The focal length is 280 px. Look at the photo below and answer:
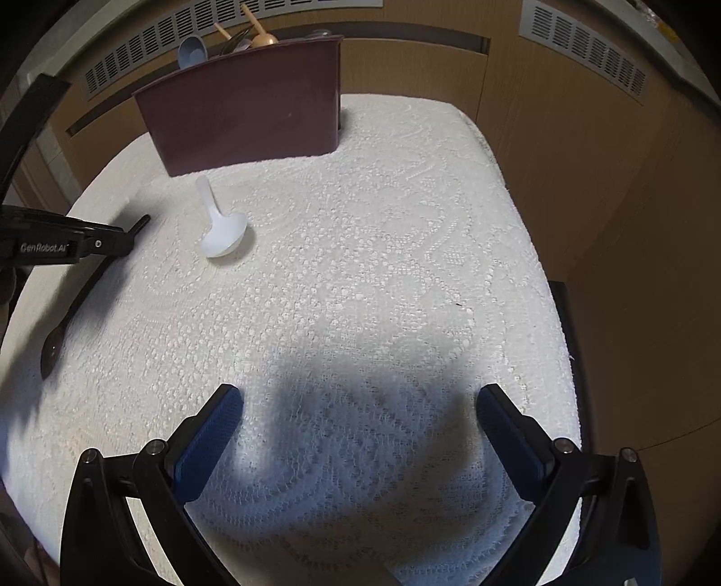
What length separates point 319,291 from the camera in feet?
0.452

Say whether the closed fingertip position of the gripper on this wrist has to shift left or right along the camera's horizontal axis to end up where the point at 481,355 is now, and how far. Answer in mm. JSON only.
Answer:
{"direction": "right", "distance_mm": 57}

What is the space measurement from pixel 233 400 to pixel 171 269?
0.343 ft

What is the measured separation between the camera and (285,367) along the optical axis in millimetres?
117

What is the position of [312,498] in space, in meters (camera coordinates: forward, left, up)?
(0.088, 0.018, -0.075)

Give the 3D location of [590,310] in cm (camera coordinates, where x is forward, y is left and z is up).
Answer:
(54.2, -61.2, -1.3)

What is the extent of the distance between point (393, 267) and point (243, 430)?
0.357 feet

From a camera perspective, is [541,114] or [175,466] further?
[541,114]

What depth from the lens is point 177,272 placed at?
0.146m

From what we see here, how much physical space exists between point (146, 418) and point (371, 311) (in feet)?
0.419

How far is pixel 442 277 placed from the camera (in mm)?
142

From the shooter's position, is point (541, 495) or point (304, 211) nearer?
point (541, 495)

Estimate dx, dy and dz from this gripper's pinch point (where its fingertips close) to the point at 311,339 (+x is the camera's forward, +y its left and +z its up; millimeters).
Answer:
(-5, 23, 21)

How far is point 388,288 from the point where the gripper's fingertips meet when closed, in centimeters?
4.8

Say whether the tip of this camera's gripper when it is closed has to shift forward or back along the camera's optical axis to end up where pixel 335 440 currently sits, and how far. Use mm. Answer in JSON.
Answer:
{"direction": "back", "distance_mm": 28}

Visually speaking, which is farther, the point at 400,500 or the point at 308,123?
the point at 308,123

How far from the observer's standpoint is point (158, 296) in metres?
0.137

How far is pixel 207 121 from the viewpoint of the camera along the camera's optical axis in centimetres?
16.9

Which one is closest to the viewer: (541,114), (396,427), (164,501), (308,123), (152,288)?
(164,501)

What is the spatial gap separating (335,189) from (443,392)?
149mm

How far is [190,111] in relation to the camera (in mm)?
156

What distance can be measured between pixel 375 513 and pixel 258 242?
0.502ft

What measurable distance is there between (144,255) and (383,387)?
18.6cm

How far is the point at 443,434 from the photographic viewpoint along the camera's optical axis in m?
0.101

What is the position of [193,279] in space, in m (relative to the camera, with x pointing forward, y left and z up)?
(0.143, 0.097, 0.015)

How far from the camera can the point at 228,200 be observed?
0.596ft

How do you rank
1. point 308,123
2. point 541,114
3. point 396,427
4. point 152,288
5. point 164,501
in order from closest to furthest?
point 164,501
point 396,427
point 152,288
point 308,123
point 541,114
